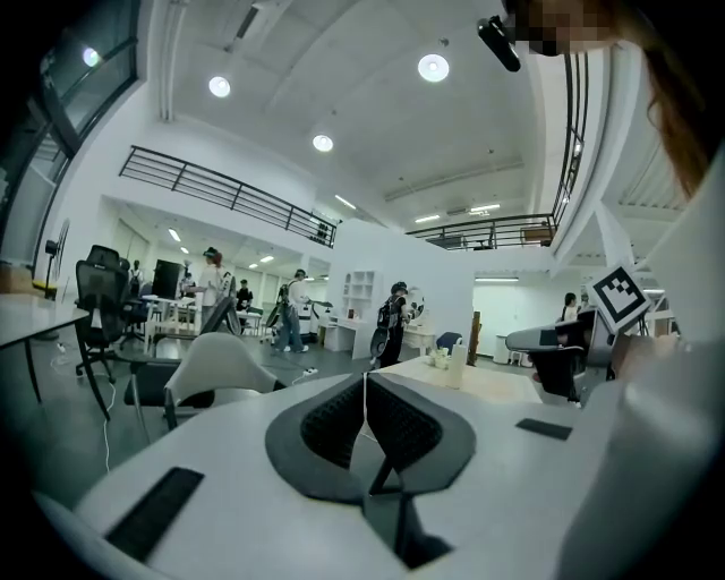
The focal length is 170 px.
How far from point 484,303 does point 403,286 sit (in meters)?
3.44

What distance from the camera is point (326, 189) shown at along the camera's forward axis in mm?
5704

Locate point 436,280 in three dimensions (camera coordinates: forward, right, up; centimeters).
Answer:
(311.2, 138.3, 16.8)

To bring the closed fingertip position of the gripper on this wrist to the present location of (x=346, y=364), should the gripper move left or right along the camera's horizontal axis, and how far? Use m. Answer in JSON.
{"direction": "left", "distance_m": 0.334}

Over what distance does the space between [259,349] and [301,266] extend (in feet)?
8.47

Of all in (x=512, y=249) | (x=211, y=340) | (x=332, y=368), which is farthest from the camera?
(x=512, y=249)

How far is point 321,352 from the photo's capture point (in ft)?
11.10

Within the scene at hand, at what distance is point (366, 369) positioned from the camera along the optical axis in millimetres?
2784

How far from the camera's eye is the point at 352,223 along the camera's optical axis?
4909mm

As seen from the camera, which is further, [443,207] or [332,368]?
[443,207]

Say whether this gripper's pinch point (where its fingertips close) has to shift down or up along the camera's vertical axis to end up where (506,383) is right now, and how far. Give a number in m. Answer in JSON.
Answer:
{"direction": "down", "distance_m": 0.432}

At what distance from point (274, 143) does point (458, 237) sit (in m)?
6.04

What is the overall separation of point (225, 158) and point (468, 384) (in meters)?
6.04

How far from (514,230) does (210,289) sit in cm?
653.2

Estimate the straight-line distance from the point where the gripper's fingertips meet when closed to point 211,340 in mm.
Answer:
946

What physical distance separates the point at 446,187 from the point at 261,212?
21.077 feet

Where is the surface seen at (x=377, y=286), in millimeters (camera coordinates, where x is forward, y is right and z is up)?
(3789, 306, 70)

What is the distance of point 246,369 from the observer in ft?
2.47

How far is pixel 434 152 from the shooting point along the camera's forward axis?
4.27 m

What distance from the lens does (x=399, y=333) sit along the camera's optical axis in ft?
8.47

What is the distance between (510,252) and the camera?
349.1cm

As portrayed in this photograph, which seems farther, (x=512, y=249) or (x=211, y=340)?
(x=512, y=249)

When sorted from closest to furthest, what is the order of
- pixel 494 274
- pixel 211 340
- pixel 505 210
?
pixel 211 340
pixel 494 274
pixel 505 210

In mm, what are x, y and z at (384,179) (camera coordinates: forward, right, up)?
(5751, 769, 4117)

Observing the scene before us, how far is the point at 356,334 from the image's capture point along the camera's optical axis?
11.055ft

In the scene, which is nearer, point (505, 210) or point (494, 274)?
point (494, 274)

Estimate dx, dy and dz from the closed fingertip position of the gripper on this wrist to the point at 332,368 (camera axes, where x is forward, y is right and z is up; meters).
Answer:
(2.528, -0.526, -1.256)
